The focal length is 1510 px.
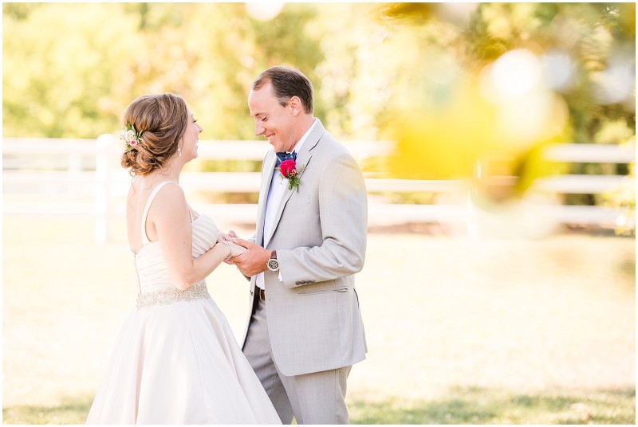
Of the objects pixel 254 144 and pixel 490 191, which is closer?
pixel 490 191

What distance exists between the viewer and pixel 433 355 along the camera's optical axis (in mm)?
12937

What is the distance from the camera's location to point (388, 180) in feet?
6.63

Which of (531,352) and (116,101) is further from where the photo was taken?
(116,101)

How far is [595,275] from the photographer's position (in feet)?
8.72

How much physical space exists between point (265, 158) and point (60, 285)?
11376 mm

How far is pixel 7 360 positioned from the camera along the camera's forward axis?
479 inches

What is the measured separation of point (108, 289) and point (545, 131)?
52.2 feet

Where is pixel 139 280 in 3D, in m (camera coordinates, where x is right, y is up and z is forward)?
(-0.66, -0.25, 5.52)

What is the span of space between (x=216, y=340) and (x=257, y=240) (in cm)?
85

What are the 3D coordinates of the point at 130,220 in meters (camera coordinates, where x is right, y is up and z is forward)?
(-0.68, -0.02, 5.46)

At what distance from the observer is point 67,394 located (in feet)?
34.5

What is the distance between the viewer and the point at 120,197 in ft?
101

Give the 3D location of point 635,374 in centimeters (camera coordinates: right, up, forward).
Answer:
(244, -124, 1161)

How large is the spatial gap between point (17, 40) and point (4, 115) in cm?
996

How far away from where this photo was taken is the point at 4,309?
50.0ft

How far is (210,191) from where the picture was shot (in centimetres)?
2591

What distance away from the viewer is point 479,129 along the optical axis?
1663mm

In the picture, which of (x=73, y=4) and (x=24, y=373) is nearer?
(x=24, y=373)

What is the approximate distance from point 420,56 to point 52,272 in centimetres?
1708

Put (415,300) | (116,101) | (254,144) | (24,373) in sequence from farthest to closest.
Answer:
(116,101)
(254,144)
(415,300)
(24,373)

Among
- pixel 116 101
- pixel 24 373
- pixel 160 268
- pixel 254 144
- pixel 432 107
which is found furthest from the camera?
pixel 116 101

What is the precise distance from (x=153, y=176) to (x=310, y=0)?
232 centimetres
